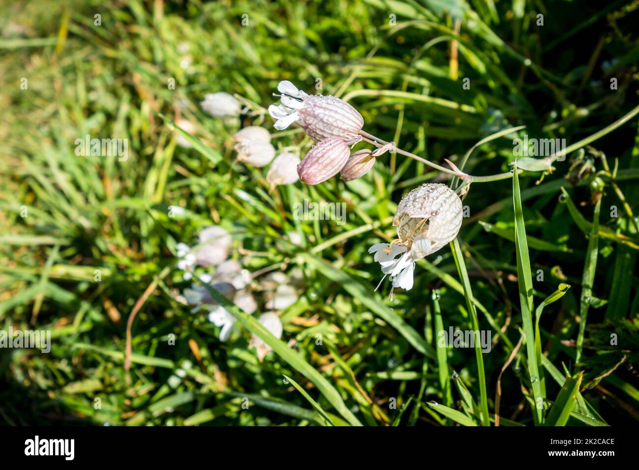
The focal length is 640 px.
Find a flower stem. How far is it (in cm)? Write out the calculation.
Pixel: (407, 153)
Endpoints: (360, 133), (464, 175)
Size in the image = √((464 - 360)² + (175 - 133)²) = 112 px
True size ≈ 2.7 cm
Distance from the camera = focal length · true size / size in the image = 640 · 2.7 / 112 = 15.4 cm
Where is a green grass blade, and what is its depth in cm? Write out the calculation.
Pixel: (526, 296)
Endpoints: (514, 165), (539, 423)
Size in the image = √((539 - 514)² + (423 - 165)²) = 259 px
True size ≈ 6.0 cm
Distance from the camera = focal length · true size / size in the image = 640 · 6.0 / 259 = 14.8 cm
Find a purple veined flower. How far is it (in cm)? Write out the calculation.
Pixel: (419, 231)
Endpoints: (376, 289), (450, 188)
Size in the image = √((450 - 376)² + (289 - 188)²) = 125 px
True size ≈ 2.7 cm
Distance from the camera = focal length · true size / size in the image = 640 · 2.7 / 125 = 13.8 cm
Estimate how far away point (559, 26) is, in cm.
21.5
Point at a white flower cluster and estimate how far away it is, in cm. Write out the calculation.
Pixel: (232, 287)
Endpoints: (178, 244), (281, 329)
Size in the image = √((281 - 178)² + (329 - 244)²) = 134 px
True size ≈ 4.0 cm
Distance from the camera = focal length · true size / size in the image = 640 · 4.0 / 134 = 19.1 cm
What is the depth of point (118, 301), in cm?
23.5
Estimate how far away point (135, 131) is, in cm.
26.6
